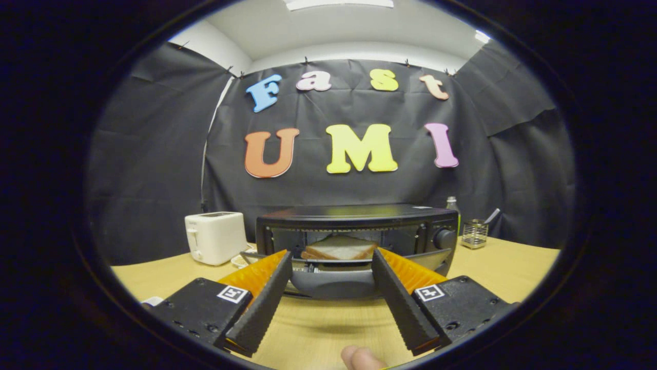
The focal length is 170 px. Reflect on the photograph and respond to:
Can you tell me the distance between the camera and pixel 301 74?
88.6cm

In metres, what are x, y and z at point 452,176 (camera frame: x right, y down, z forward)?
(0.628, -0.091, 0.715)

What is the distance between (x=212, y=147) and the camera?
77.4 cm

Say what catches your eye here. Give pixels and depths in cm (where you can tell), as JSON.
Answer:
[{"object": "black toaster oven", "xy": [360, 218], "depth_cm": 24.6}, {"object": "bottle", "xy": [451, 204]}, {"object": "small plate", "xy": [239, 261], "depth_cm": 40.5}, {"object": "wire cup holder", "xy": [474, 234]}, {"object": "wooden tabletop", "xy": [328, 329]}, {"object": "white pop-up toaster", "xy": [214, 237], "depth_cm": 36.1}]

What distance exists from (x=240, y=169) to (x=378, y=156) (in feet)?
2.316

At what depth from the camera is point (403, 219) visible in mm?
243

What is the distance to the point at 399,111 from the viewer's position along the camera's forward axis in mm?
810

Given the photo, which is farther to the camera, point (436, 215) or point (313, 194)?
point (313, 194)

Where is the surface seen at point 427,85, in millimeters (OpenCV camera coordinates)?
(674, -863, 800)

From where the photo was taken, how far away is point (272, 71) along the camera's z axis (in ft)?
2.949

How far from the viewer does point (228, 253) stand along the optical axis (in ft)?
1.334

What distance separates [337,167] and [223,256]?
0.622m

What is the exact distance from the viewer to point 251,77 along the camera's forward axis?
0.897 metres

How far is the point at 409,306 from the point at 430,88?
4.350ft

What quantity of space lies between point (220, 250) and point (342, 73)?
126.7cm

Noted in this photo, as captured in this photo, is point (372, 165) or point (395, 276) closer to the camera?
point (395, 276)

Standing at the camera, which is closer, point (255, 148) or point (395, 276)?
point (395, 276)

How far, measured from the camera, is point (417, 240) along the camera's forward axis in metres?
0.244
